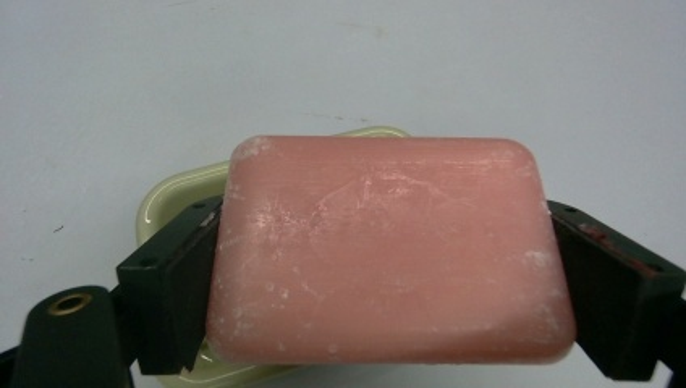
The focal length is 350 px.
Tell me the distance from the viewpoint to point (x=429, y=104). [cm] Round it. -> 21 cm
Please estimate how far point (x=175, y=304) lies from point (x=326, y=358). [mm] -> 30 mm
